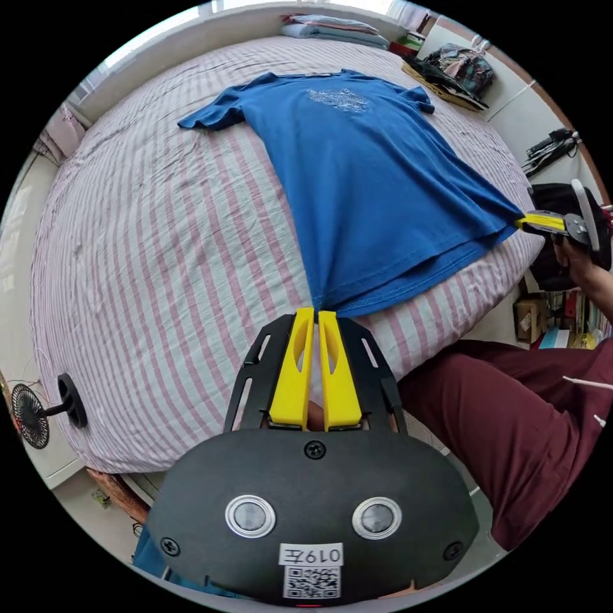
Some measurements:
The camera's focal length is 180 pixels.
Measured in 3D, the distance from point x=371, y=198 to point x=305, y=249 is 16.7 centimeters.
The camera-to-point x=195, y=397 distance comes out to 27.9 centimeters.
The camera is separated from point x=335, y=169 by 28.8 centimeters.
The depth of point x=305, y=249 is 28.5 centimeters.
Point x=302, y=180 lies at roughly 28.5 centimeters from the camera.
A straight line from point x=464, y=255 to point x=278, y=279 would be 39.6 centimeters long.
